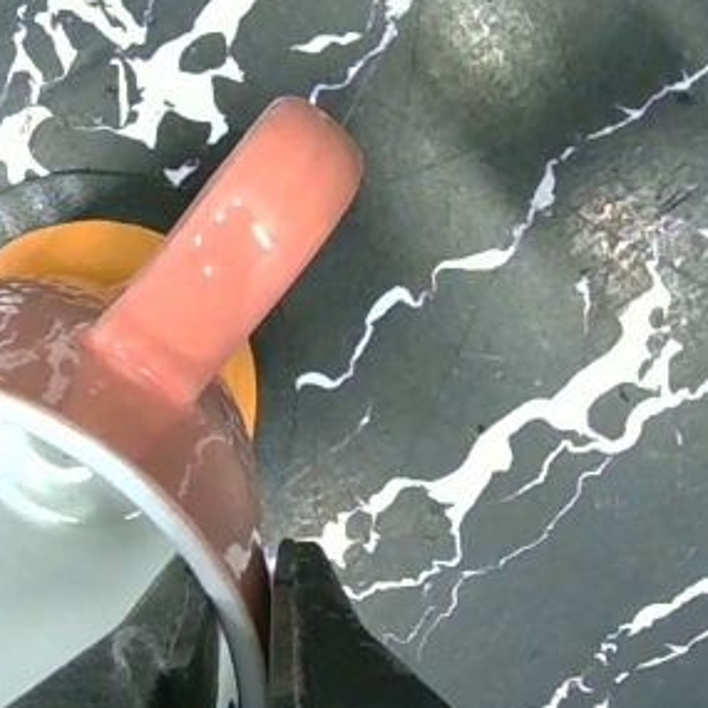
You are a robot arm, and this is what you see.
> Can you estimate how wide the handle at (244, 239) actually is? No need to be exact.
About 15 millimeters, judging by the image.
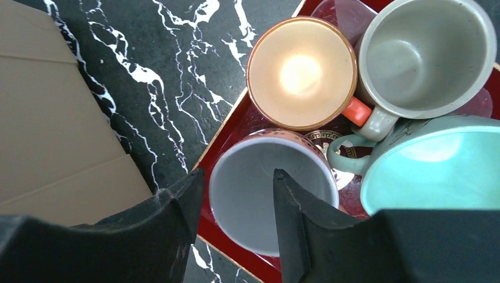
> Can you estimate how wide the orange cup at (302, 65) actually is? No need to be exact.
About 63 millimeters, judging by the image.
